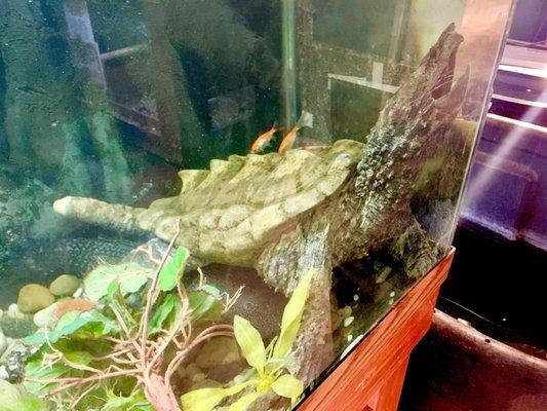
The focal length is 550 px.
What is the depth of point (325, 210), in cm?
89.3
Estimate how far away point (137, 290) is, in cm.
77.3
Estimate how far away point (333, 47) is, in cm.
103.0
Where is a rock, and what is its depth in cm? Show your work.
Location: (218, 352)
Endpoints: (196, 360), (238, 346)
Apparent size = √((238 - 196)² + (360 - 346)²) = 44 px
Actual size ≈ 6.0 cm
Distance from the camera = focal length × actual size / apparent size = 550 × 6.0 / 44 = 75.0 cm
